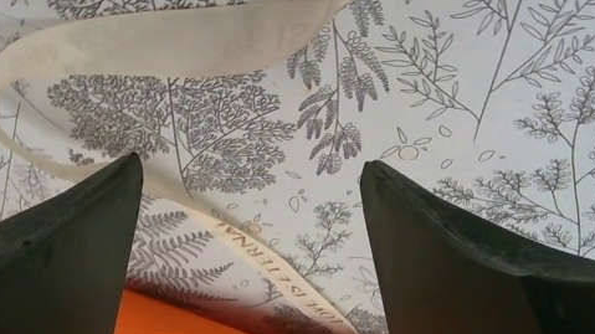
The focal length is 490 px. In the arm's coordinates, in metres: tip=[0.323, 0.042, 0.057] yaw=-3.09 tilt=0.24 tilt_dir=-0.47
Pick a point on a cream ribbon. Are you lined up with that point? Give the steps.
Cream ribbon: at (246, 37)
Spot straight below the gripper: (278, 75)
Gap right in the image ≈ -0.012 m
Gap up in the image ≈ 0.016 m
Image right, in the arm's axes = (cos(yaw), sin(yaw)) = (cos(-3.09), sin(-3.09)) = (-0.999, -0.052)
Image up, in the arm's axes = (-sin(yaw), cos(yaw)) = (0.052, -0.999)
Move = gap right * image right + gap up * image up = -0.012 * (-0.999, -0.052) + 0.016 * (0.052, -0.999) = (0.013, -0.015) m
Goal = tip + move = (0.323, 0.042) + (0.013, -0.015) = (0.336, 0.027) m
Length of the move = sqrt(0.013^2 + (-0.015)^2) = 0.01985 m
Lined up (within 0.02 m)? 0.01985 < 0.02, so yes
